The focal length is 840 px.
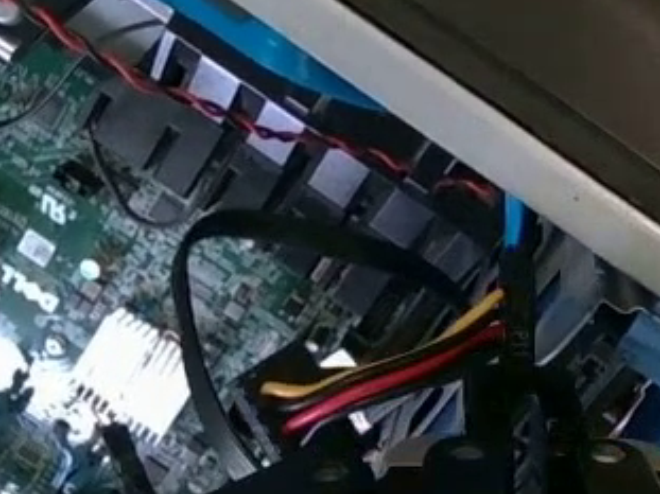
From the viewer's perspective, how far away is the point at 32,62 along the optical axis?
32.3cm

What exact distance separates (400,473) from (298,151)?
0.439ft

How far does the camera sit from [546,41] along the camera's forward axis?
132 millimetres

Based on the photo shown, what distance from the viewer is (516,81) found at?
0.14m

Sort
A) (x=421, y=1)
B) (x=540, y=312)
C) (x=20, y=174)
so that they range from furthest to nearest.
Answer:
1. (x=20, y=174)
2. (x=540, y=312)
3. (x=421, y=1)

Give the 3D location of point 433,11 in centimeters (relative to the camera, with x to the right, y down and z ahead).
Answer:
(1.7, -3.9, 13.4)

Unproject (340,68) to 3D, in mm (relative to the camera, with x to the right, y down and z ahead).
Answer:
(2, -31, 143)

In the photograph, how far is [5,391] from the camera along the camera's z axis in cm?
37.9

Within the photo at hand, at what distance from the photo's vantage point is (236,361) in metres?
0.35

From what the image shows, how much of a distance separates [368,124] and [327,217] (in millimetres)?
36

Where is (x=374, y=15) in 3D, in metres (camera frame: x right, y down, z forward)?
(0.007, -0.039, 0.139)

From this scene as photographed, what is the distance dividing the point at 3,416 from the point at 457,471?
32.3cm

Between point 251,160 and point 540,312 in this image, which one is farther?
point 251,160

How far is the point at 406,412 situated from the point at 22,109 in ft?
0.61

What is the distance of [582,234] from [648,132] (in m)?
0.02

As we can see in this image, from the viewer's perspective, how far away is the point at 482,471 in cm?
10.1

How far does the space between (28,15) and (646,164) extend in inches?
4.53

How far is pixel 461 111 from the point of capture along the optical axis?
141 millimetres

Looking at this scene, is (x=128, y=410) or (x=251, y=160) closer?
(x=251, y=160)

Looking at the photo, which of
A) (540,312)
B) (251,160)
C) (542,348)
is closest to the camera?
(542,348)

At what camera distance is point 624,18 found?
0.13 metres

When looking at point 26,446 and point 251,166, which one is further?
point 26,446

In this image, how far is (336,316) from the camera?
332 millimetres
